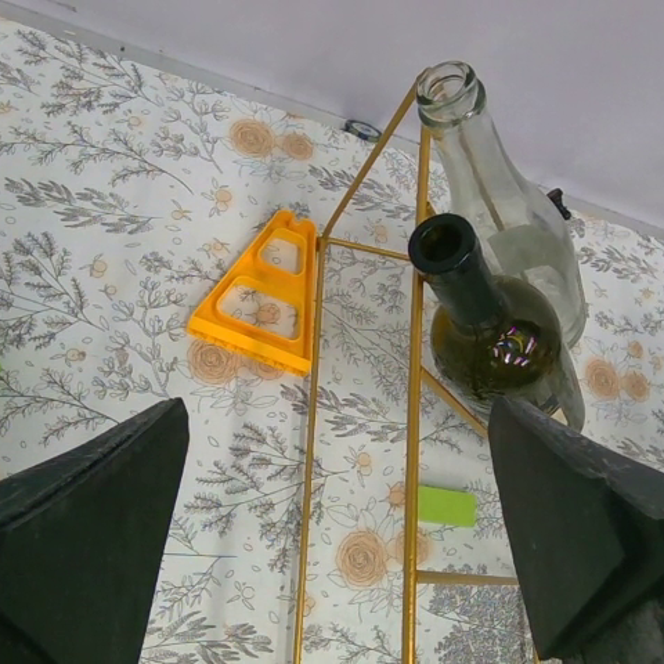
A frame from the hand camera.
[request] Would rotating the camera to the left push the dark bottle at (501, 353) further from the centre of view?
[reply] Yes
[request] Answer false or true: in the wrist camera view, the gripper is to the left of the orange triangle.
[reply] False
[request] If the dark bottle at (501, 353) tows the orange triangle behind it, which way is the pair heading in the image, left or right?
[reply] Right
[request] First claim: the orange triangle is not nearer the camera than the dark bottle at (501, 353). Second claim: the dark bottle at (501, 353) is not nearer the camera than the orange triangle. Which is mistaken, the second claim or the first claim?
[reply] The second claim
